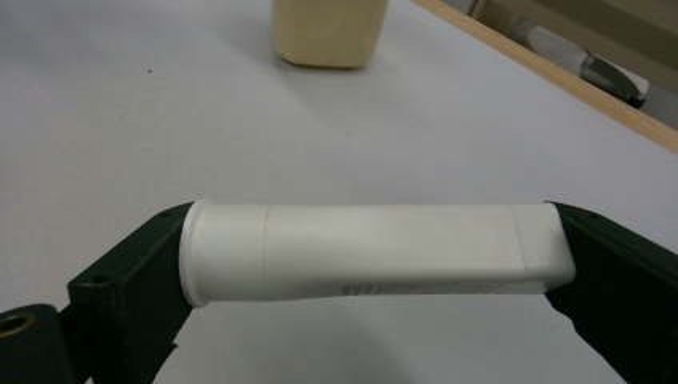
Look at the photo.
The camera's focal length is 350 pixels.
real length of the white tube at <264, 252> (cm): 7.9
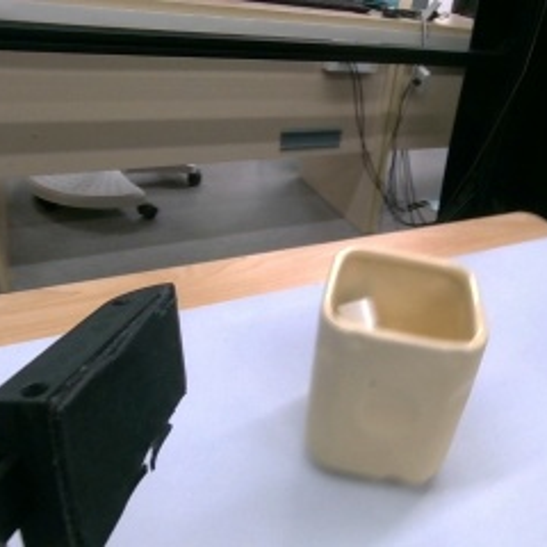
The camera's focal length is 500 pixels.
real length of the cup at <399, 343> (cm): 12.9
